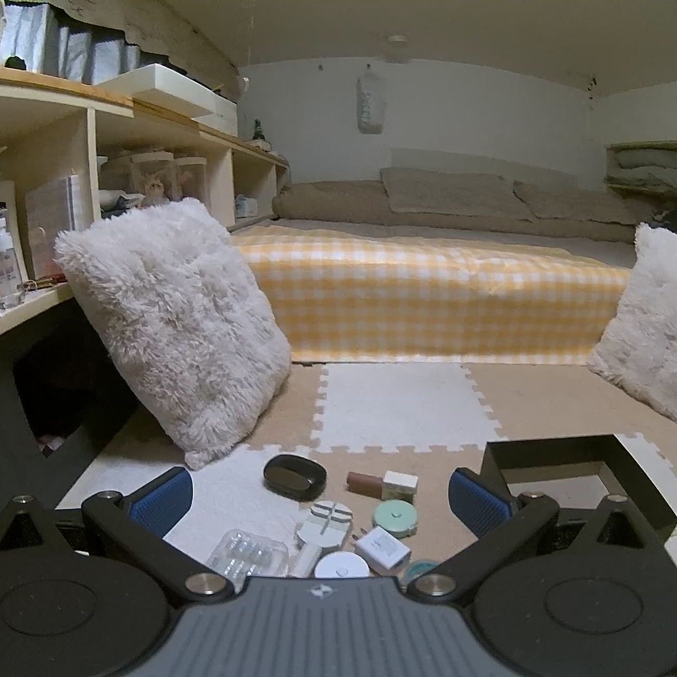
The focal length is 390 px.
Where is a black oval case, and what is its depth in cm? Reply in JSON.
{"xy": [294, 475], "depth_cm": 45.6}
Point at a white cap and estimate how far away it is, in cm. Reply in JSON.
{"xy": [402, 484], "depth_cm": 43.1}
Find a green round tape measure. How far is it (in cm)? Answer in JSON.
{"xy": [395, 518], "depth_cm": 40.3}
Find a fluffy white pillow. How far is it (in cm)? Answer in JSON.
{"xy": [176, 323], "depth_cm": 47.2}
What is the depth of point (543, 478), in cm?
43.7
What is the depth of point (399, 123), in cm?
176.1
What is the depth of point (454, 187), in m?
1.707
